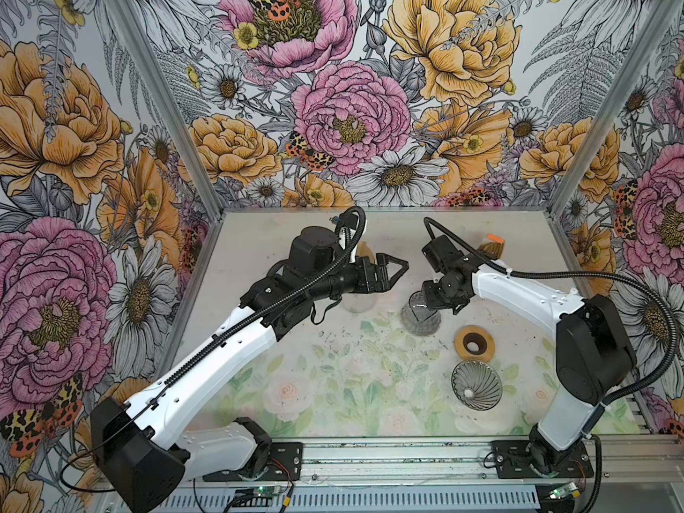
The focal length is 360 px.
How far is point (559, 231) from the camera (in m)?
1.259
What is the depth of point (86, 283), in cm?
70.8
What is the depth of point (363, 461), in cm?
76.5
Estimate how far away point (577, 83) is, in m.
0.958
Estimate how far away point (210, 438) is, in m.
0.546
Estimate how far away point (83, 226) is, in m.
0.700
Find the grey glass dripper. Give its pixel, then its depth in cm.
(476, 383), 82.9 cm
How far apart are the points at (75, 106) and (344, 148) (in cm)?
63.7
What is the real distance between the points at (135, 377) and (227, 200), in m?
0.633
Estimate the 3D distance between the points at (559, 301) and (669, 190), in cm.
53.8
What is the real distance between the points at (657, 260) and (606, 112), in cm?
42.8
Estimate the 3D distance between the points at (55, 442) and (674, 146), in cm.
137.6
